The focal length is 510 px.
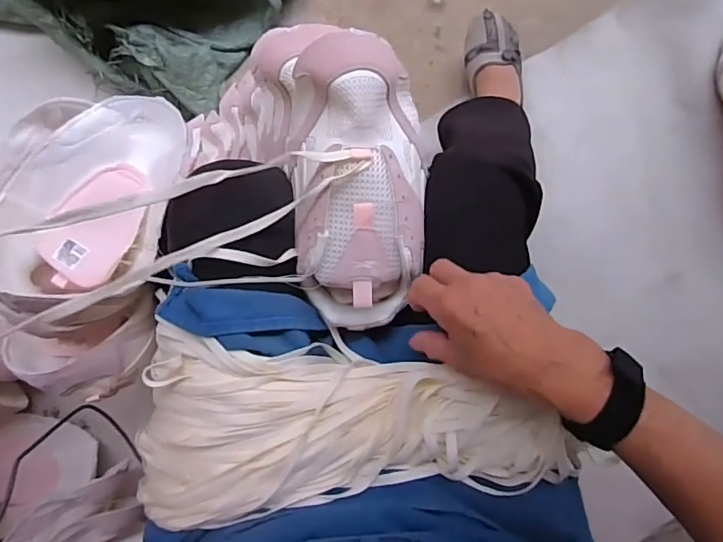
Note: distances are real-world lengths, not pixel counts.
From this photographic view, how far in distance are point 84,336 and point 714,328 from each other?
38.00 inches

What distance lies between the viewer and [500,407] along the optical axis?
15.62 inches

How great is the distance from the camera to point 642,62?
0.856m

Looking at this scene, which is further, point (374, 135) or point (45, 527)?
point (45, 527)

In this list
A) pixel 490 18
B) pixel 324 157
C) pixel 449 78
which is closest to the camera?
pixel 324 157

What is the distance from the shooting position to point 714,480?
0.998 ft

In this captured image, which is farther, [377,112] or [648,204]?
[648,204]

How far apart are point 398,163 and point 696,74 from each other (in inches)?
28.46

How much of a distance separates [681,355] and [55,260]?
95.9 cm

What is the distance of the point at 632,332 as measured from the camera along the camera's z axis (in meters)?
0.903

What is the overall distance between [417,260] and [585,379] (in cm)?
16.1

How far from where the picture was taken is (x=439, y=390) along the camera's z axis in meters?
0.393

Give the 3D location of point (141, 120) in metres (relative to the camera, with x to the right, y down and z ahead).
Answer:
(-0.226, -0.155, 0.521)

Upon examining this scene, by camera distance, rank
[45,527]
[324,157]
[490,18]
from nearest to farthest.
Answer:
[324,157], [45,527], [490,18]

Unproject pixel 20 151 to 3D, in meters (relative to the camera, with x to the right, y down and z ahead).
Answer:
(-0.328, -0.115, 0.487)

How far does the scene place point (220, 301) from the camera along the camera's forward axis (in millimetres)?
391

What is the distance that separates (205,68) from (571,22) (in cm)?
61.6

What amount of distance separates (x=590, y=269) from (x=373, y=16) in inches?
23.24

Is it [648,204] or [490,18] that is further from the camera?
[648,204]

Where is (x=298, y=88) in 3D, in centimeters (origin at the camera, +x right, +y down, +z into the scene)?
(-5.0, -14.6, 40.4)

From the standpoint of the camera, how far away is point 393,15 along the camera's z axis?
2.878ft

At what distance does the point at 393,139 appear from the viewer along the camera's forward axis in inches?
16.18

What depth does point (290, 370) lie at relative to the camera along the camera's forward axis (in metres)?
0.407
